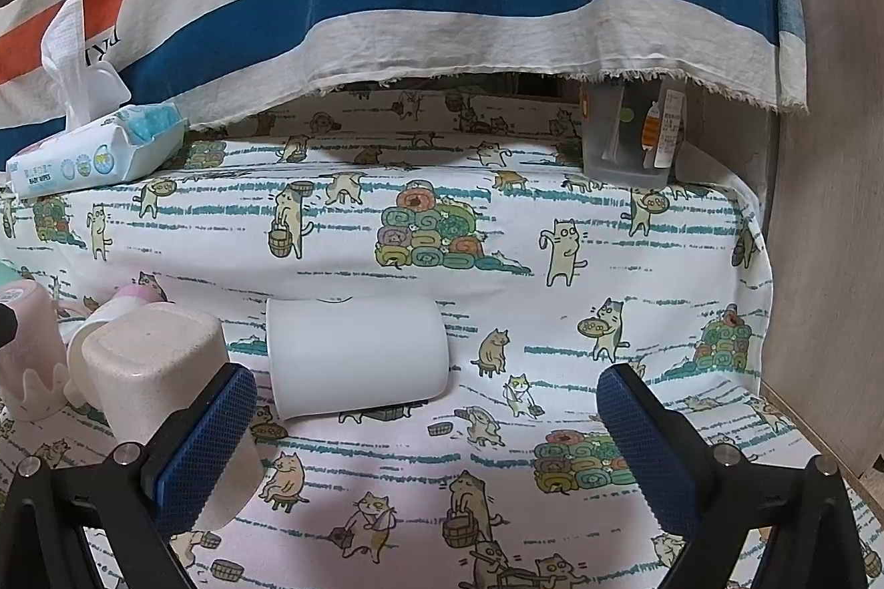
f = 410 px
Question: In the real world, how wide is the white cup at 370,352 in metres?
Answer: Roughly 0.070 metres.

Question: At what distance from the camera does the white cup at 370,352 appear in metres?
Answer: Its depth is about 0.237 metres.

